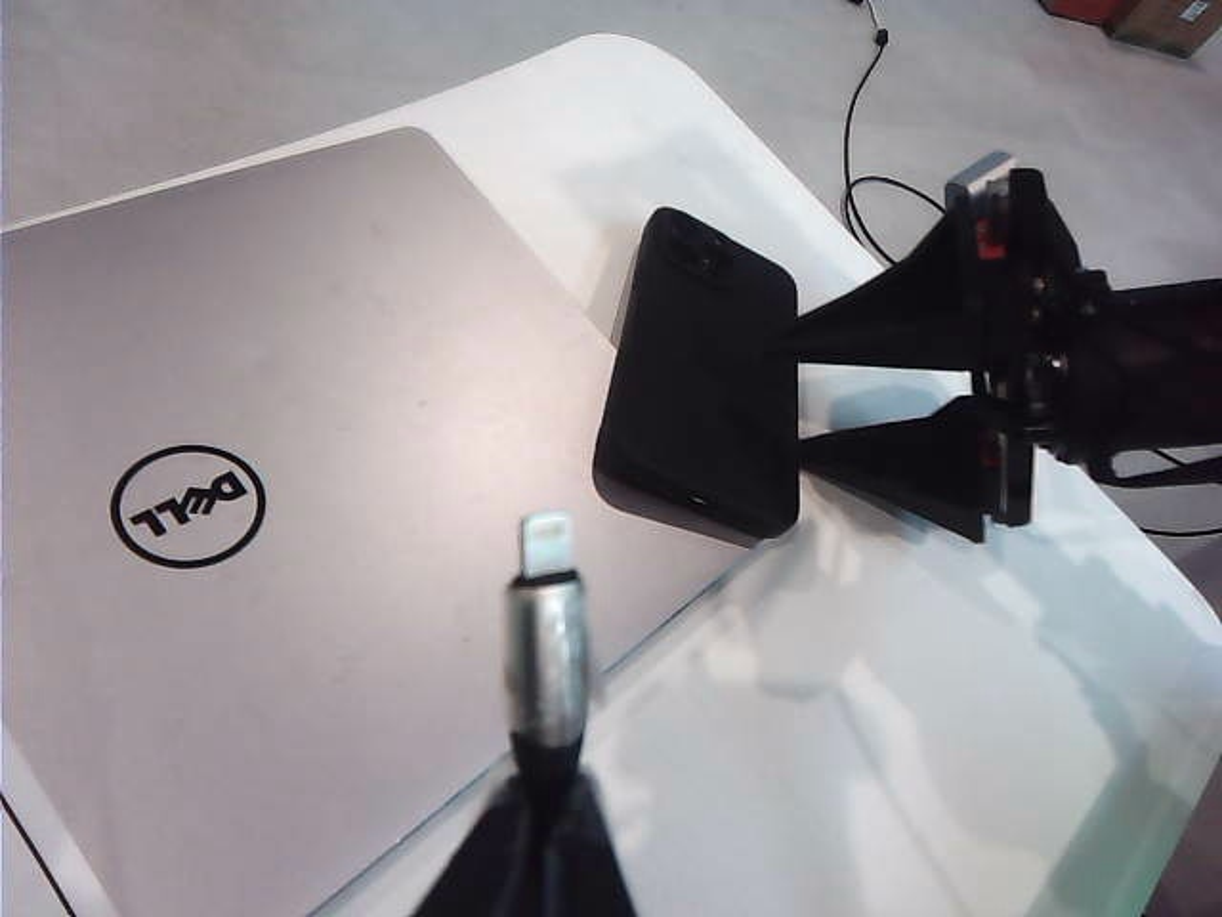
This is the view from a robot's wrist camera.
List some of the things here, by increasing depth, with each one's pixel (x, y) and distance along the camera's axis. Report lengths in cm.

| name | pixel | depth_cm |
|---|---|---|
| silver laptop | [277, 436] | 27.4 |
| black smartphone | [699, 417] | 33.0 |

